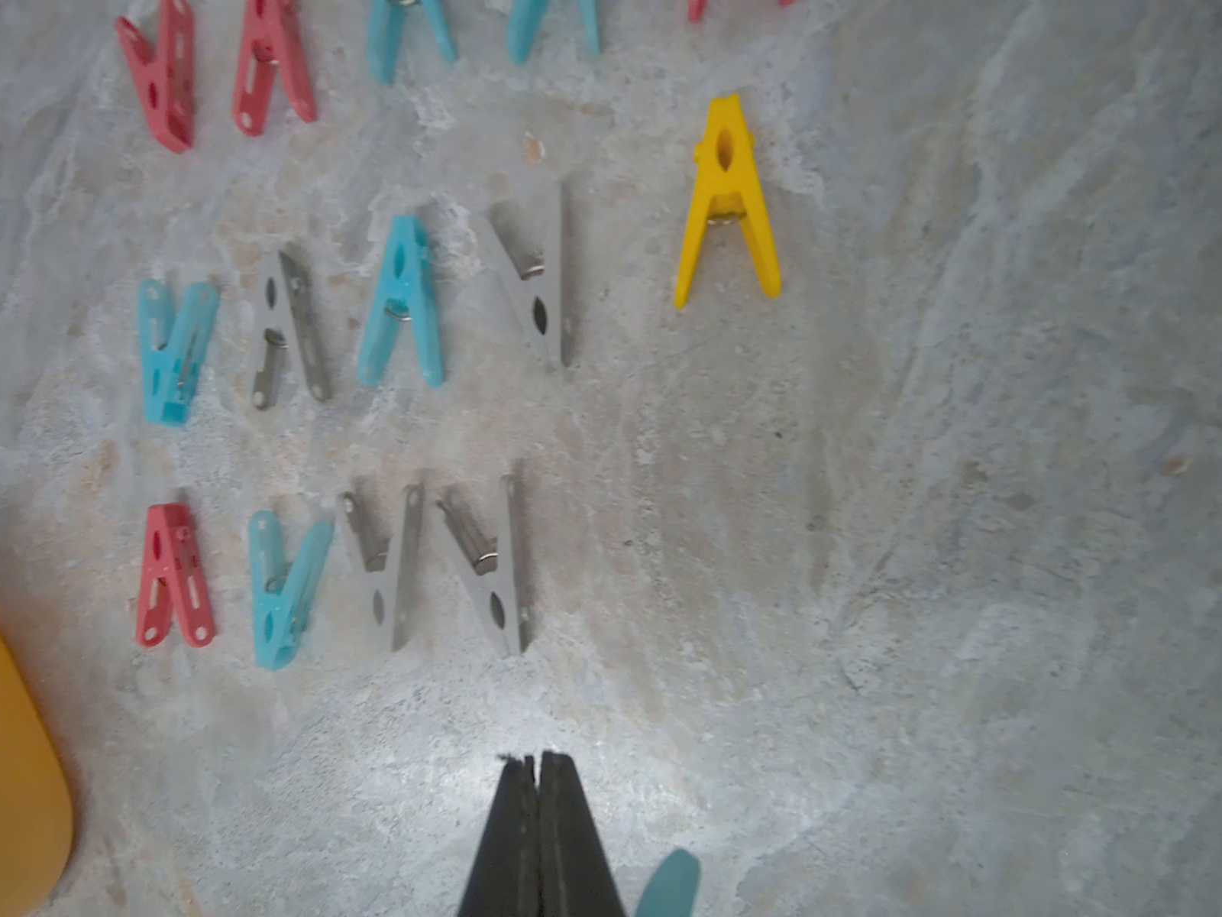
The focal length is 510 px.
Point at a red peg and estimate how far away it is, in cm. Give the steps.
Location: (269, 49)
Edges: (237, 70), (304, 59)
Apparent span = sqrt((304 - 237)^2 + (70 - 59)^2) = 68 px
Actual span: about 2.6 cm
Depth = focal length * actual span / apparent span = 510 * 2.6 / 68 = 19.5 cm
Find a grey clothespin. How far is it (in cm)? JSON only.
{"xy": [285, 303], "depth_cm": 19.3}
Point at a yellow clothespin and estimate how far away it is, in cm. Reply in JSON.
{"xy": [728, 186], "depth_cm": 15.0}
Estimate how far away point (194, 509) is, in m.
0.221
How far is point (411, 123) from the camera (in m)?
0.191
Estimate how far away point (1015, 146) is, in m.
0.141
